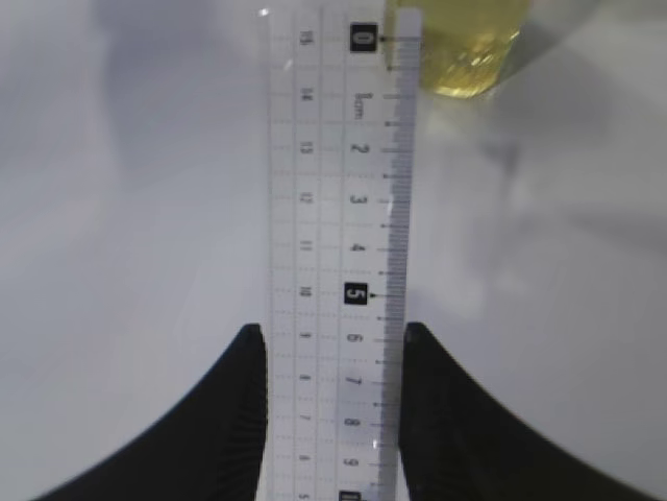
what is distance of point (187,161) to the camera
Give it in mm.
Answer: 247
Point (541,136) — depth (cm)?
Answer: 24.0
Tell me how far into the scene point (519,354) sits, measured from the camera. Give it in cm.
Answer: 21.8
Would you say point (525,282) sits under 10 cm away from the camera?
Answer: nope
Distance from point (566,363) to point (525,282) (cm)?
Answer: 3.7
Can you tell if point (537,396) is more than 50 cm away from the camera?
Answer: nope
